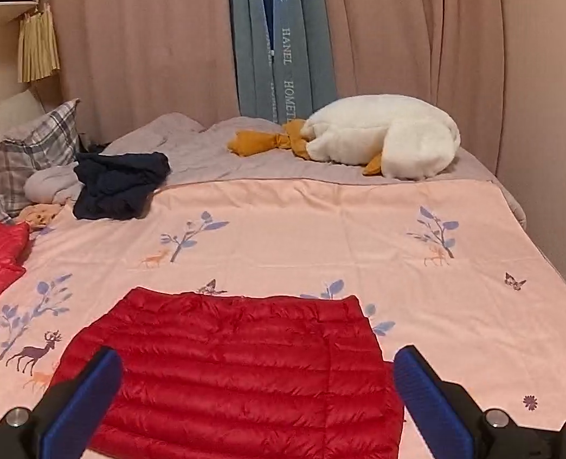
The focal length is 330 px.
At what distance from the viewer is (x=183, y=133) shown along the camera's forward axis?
4.912ft

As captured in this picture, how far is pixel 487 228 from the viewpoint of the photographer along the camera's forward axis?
732 millimetres

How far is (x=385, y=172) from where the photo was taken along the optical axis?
2.985ft

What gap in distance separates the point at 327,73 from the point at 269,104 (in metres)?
0.31

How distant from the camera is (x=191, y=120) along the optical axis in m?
1.58

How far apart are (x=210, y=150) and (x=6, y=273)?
2.794 feet

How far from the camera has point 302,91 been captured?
4.818ft

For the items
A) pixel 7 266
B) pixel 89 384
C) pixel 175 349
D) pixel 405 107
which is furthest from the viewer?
pixel 405 107

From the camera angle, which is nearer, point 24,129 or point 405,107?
point 405,107

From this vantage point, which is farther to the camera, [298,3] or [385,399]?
[298,3]

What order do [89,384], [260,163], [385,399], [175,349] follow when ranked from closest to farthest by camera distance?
[89,384] < [385,399] < [175,349] < [260,163]

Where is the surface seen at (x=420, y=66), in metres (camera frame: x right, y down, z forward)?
(0.642, -0.753, 1.312)

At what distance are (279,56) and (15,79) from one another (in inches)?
58.80

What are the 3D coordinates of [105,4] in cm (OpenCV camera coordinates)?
(-88.0, -120.2, 125.5)

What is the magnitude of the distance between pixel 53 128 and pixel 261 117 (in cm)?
98.2

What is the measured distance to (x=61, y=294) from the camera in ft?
1.96

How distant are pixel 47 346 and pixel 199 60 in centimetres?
141.0

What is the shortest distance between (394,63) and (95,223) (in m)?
1.38

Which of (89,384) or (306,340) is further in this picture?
(306,340)

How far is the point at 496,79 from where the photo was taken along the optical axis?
1249 millimetres

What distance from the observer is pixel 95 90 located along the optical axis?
1490 millimetres

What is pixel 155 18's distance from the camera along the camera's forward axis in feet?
4.32

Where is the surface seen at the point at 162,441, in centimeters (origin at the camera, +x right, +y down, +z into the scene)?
(-12.3, 22.3, 28.1)
